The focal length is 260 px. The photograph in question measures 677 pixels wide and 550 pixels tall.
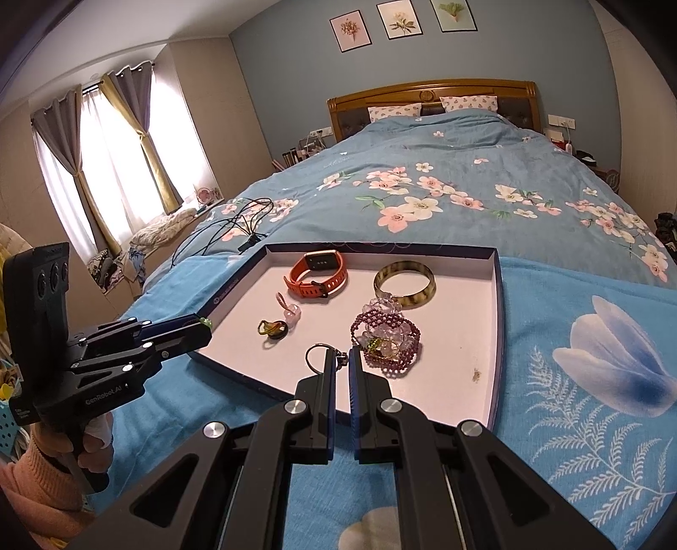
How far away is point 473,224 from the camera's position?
44.2 cm

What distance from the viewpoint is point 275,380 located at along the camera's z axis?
8.34 inches

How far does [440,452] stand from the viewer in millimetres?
61

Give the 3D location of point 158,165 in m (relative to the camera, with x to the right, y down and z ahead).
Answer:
(-1.728, -1.218, 1.806)

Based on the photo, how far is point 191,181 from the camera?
2230mm

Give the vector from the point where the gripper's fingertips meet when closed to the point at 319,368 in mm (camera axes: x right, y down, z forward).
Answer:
(-18, 27, 82)

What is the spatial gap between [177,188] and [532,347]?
2842 mm

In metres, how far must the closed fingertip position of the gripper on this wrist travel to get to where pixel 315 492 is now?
0.094

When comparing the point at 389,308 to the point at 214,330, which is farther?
the point at 214,330

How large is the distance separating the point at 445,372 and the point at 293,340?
0.140m

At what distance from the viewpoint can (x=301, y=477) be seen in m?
0.142

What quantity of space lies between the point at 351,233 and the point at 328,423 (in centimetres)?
46.1

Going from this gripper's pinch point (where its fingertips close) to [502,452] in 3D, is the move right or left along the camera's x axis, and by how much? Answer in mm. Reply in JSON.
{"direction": "right", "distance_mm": 43}

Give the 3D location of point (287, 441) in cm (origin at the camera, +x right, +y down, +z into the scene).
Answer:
(-1.5, 4.2, 6.3)

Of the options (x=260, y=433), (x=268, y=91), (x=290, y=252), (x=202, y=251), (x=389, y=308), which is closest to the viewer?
(x=260, y=433)

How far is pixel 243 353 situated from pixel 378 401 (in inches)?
7.80

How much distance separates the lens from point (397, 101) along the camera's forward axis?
1.644m

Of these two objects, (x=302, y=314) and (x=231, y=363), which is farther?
(x=302, y=314)

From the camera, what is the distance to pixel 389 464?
0.449ft

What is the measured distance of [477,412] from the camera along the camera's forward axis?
144 millimetres

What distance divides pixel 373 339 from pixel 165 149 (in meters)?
2.782

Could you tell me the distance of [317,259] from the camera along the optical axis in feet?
1.022

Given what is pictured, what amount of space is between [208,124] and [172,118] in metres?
0.431

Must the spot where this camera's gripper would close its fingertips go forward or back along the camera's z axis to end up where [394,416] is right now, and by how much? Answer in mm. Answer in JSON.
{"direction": "back", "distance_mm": 58}

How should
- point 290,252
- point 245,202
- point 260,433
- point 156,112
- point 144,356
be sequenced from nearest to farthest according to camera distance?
point 260,433, point 144,356, point 290,252, point 245,202, point 156,112

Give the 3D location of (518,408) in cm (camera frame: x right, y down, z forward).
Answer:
(12.2, 7.9, 13.5)

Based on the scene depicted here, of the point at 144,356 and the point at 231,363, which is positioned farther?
the point at 231,363
